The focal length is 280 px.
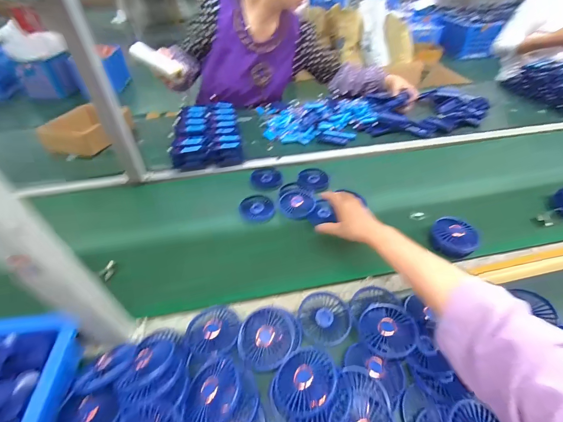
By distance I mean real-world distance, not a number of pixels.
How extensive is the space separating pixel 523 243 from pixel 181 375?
61.48 inches

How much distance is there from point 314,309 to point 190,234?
33.8cm

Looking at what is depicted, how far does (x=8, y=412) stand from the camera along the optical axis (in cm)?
34.9

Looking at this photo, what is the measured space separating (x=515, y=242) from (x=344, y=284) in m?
1.292

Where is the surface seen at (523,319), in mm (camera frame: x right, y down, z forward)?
(253, 113, 297)

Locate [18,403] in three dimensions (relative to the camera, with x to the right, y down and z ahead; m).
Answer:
(-0.329, 0.241, 0.358)

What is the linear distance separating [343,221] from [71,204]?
1.663 feet

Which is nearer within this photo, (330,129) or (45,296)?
(45,296)

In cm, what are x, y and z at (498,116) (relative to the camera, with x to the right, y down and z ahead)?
(96.2, -42.0, 125.7)

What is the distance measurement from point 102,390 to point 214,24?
986 millimetres

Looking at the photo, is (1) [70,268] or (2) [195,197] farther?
(2) [195,197]

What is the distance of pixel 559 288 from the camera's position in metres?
0.520

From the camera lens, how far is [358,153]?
0.859 metres

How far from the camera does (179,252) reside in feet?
2.100

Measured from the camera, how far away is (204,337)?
45.5 centimetres

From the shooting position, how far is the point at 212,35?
2.994 feet

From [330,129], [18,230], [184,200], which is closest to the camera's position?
[18,230]

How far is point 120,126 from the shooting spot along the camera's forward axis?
66.2cm

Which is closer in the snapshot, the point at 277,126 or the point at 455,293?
the point at 455,293

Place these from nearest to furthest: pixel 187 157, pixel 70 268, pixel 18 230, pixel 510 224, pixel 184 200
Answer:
pixel 18 230
pixel 70 268
pixel 184 200
pixel 187 157
pixel 510 224

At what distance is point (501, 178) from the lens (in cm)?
131.8

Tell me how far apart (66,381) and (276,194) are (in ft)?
1.654

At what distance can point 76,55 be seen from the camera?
1.772 ft
